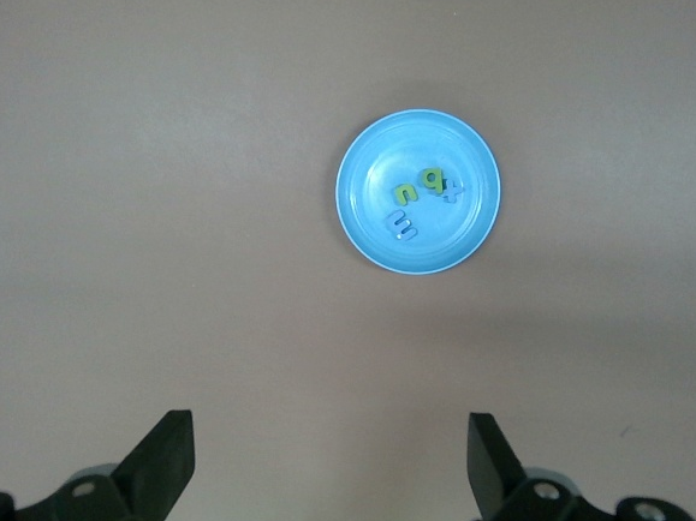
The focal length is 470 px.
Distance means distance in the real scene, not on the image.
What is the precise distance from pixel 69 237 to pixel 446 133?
50.8 cm

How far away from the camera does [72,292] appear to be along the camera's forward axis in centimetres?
63.3

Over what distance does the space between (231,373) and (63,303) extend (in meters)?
0.247

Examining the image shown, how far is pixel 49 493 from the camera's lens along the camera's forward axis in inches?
26.93

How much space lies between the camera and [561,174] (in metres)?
0.578

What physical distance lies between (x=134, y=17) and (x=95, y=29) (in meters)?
0.051

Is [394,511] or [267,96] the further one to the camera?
[394,511]

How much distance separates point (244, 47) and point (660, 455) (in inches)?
30.61

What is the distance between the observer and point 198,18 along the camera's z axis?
570 mm

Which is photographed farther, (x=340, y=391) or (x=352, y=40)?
(x=340, y=391)

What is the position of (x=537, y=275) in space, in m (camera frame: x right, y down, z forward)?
(0.247, 0.020, 0.599)

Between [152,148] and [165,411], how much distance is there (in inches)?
14.15

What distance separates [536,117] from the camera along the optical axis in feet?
1.865

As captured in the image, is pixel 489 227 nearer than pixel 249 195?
Yes

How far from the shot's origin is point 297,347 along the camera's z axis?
0.630 meters

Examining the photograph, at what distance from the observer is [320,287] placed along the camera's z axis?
0.616 metres

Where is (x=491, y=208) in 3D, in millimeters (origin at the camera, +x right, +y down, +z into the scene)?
(175, -64, 565)

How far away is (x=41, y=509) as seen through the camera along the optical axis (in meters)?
0.106

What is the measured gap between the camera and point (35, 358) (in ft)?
2.136

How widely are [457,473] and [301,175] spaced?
46.4cm

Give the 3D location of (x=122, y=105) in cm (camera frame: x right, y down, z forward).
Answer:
(-28.4, -19.6, 59.1)
